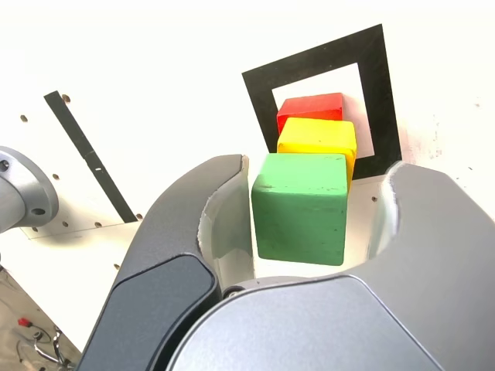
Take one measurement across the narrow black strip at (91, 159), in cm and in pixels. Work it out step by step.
Physical span ≈ 14.9 cm
Opposite edges: (50, 93), (131, 221)
Apparent span = √((131 - 50)² + (221 - 93)²) = 151 px
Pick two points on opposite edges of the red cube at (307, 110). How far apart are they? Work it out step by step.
Physical span ≈ 4.1 cm
Opposite edges: (277, 117), (342, 103)
Apparent span = √((342 - 277)² + (117 - 103)²) = 66 px
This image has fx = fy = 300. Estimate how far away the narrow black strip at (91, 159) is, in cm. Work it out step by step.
Depth = focal length × physical span / apparent span = 300 × 14.9 / 151 = 29.6 cm
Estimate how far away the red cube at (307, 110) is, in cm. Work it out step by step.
Depth = focal length × physical span / apparent span = 300 × 4.1 / 66 = 18.6 cm
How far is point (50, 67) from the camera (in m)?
0.265
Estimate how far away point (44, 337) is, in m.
2.193
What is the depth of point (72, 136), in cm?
29.7
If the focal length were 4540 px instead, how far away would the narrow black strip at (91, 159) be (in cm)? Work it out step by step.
Depth = focal length × physical span / apparent span = 4540 × 14.9 / 151 = 448.0 cm
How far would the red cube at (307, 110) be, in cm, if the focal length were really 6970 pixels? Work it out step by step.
Depth = focal length × physical span / apparent span = 6970 × 4.1 / 66 = 433.0 cm
